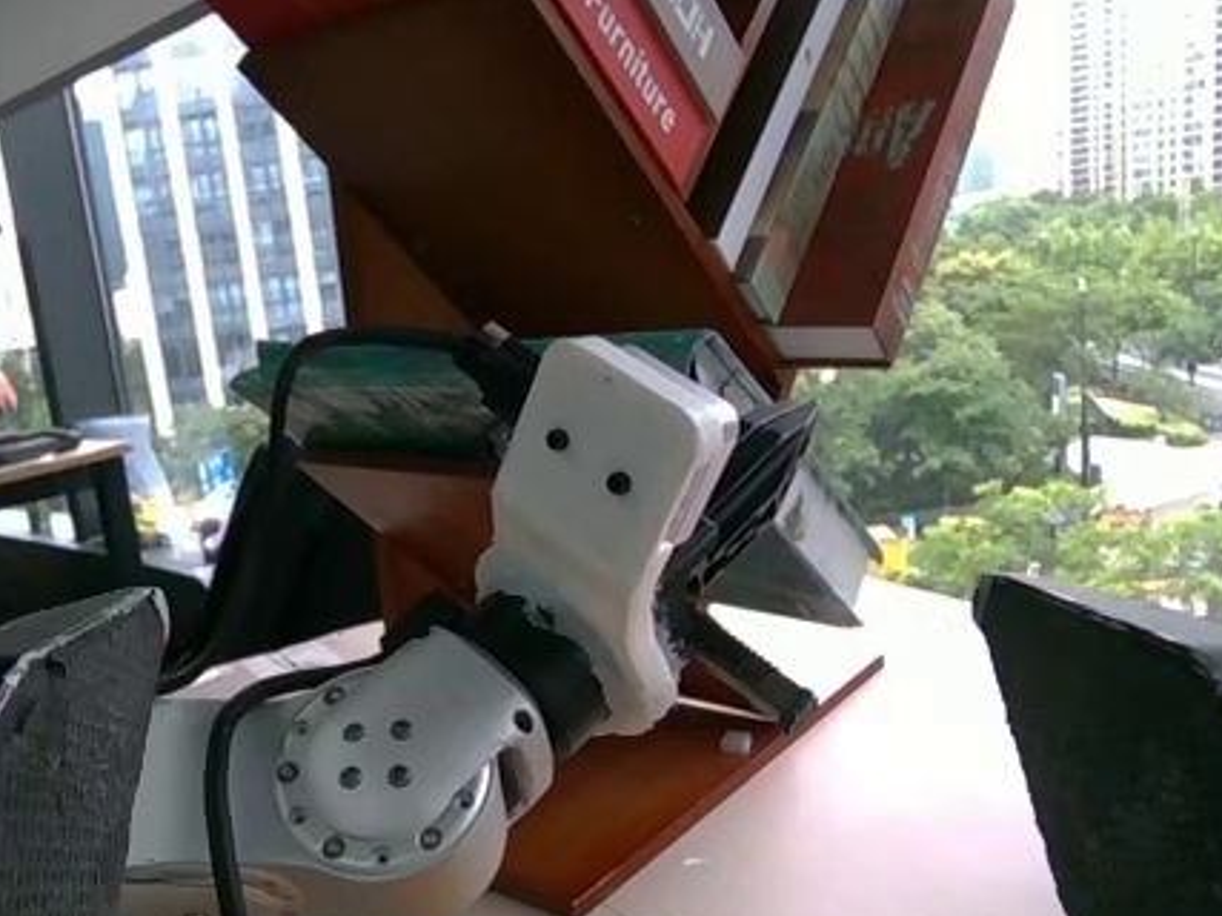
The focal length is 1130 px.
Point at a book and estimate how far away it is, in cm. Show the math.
Location: (871, 244)
Edges: (850, 144), (951, 186)
Apparent size = sqrt((951 - 850)^2 + (186 - 144)^2) = 109 px
Physical size: about 4.0 cm
Distance = focal length * physical size / apparent size = 1130 * 4.0 / 109 = 41.5 cm
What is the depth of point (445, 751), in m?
0.249
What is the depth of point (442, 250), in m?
0.477
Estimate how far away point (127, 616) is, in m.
0.095
